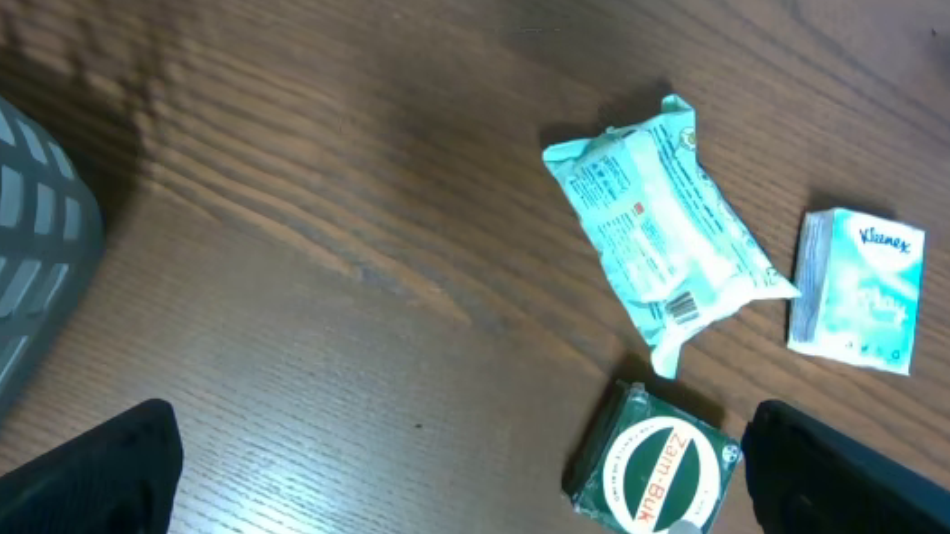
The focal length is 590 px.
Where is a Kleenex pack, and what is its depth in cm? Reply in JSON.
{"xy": [860, 251], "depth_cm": 28.7}
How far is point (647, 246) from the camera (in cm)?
27.9
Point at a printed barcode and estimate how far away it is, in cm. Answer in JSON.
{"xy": [679, 307], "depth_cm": 27.3}
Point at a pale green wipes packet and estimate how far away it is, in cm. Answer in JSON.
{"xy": [689, 269], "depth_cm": 27.2}
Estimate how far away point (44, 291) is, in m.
0.23
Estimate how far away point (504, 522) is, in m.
0.28
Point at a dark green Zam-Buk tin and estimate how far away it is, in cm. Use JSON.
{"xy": [647, 480], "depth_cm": 26.7}
